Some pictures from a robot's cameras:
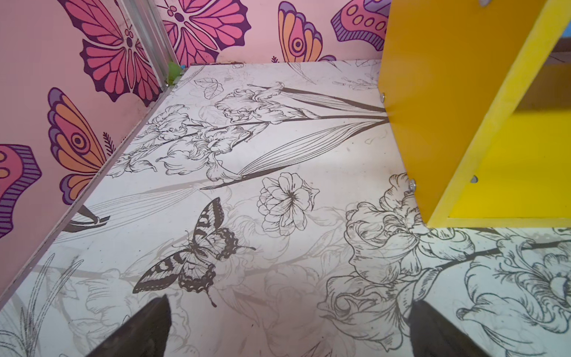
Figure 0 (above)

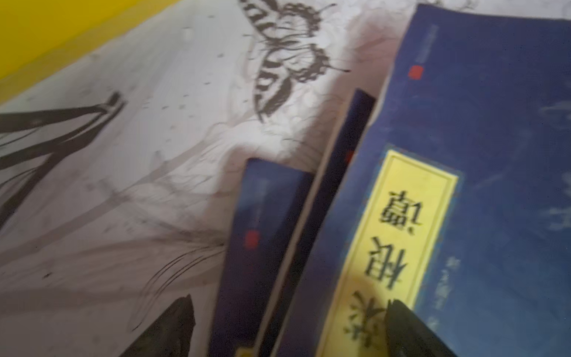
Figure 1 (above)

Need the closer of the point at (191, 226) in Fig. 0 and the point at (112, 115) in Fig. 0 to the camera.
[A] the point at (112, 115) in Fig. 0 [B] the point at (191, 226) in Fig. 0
[B] the point at (191, 226) in Fig. 0
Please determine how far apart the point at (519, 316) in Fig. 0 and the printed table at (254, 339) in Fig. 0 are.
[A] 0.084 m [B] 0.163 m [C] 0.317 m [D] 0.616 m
[B] 0.163 m
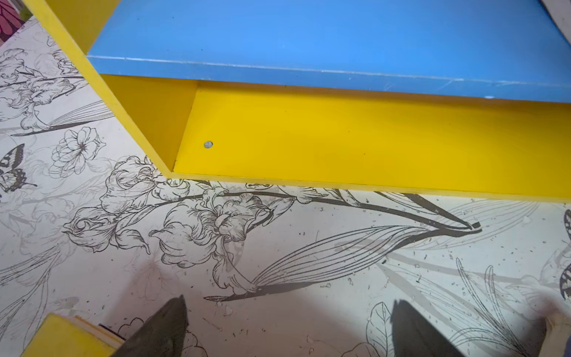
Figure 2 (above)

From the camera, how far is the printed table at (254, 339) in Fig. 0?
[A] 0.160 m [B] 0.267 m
[A] 0.160 m
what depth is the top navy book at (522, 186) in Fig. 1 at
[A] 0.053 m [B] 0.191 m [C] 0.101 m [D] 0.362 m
[C] 0.101 m
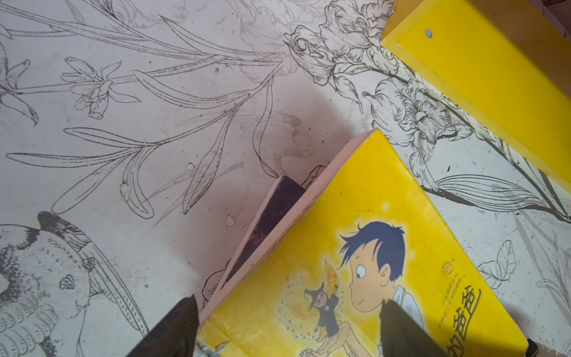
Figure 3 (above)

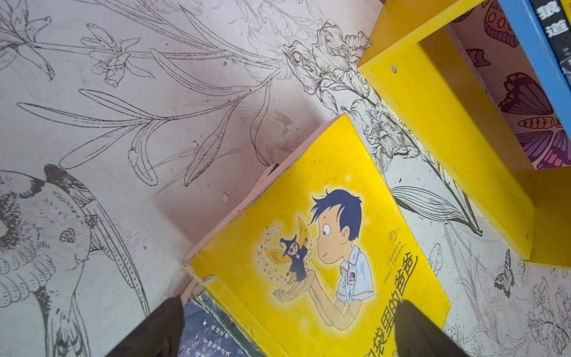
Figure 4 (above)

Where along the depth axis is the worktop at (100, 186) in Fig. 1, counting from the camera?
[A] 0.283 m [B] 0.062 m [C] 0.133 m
[C] 0.133 m
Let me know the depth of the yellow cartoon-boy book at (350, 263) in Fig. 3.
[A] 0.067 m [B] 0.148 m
[B] 0.148 m
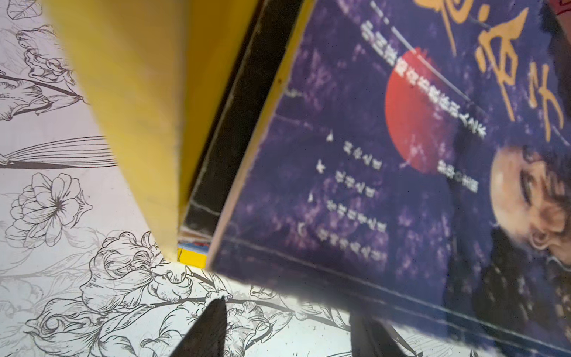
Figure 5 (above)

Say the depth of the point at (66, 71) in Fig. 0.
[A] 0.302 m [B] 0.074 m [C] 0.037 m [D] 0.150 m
[A] 0.302 m
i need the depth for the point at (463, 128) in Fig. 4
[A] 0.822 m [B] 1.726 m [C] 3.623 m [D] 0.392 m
[D] 0.392 m
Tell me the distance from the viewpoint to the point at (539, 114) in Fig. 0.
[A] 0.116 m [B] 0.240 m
[B] 0.240 m
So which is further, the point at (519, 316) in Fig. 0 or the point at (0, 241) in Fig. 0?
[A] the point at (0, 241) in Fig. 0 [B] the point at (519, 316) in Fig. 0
[A] the point at (0, 241) in Fig. 0
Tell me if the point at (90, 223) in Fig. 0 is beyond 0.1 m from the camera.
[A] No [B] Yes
[B] Yes
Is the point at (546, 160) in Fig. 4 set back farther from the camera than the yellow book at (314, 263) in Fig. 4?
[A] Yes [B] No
[A] Yes
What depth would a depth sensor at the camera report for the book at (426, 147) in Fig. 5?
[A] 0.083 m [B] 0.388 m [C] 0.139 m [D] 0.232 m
[A] 0.083 m
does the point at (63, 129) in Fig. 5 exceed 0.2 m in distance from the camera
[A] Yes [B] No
[A] Yes
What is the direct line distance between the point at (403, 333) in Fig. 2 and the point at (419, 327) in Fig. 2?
0.012 m.
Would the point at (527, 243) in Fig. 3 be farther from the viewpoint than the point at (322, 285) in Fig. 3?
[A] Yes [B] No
[A] Yes
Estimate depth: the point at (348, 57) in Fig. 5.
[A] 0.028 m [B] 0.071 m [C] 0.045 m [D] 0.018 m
[B] 0.071 m
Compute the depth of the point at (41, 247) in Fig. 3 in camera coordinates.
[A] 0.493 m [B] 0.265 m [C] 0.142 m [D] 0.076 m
[C] 0.142 m
